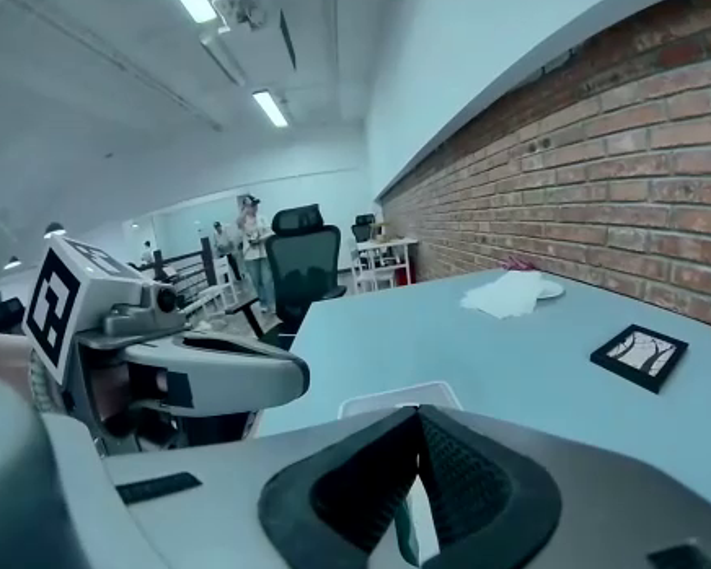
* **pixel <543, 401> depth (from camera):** 21.8 centimetres.
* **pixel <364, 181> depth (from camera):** 459.0 centimetres.
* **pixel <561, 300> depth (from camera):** 45.0 centimetres.
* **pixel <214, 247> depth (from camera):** 447.2 centimetres.
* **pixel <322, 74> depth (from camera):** 282.6 centimetres.
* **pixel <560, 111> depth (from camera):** 46.4 centimetres.
